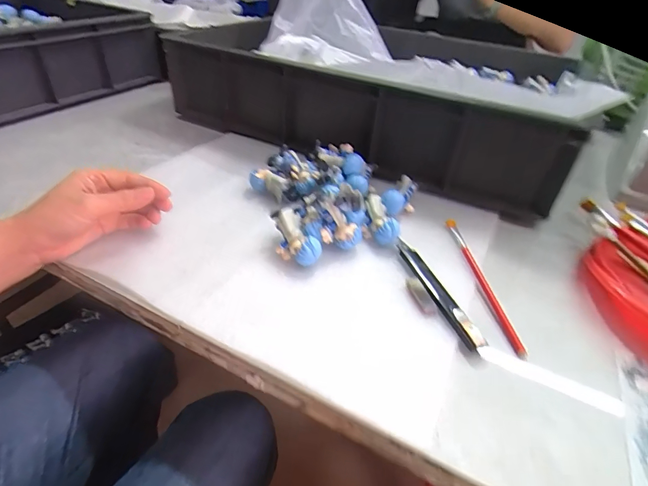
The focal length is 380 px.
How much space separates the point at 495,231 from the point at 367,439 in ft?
0.95

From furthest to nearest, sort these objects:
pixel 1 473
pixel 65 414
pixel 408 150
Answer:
pixel 408 150 > pixel 65 414 > pixel 1 473

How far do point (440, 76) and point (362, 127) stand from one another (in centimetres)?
11.9

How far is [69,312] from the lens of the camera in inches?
43.95

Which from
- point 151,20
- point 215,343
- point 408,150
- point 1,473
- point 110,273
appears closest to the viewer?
point 215,343

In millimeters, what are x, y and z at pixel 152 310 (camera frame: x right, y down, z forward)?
(-140, 55, 307)

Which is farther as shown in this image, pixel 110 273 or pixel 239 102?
pixel 239 102

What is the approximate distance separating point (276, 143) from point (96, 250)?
0.29 m

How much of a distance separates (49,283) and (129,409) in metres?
0.86

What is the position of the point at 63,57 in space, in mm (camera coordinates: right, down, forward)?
(-407, -290, 588)

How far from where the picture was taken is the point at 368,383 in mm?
262

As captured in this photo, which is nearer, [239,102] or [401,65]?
[401,65]

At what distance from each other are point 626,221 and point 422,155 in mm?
257

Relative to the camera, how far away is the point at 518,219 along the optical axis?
0.45 m

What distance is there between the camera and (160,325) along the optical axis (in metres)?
0.31

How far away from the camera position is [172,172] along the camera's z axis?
495 millimetres

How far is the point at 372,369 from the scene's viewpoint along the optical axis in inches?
10.71

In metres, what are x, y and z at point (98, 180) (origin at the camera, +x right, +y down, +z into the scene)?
(-0.206, -0.057, 0.344)

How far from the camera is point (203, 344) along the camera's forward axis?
0.968 feet

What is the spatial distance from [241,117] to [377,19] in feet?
1.07

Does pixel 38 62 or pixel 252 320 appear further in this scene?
pixel 38 62

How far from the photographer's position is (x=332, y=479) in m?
0.87

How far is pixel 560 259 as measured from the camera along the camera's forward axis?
40.5 centimetres
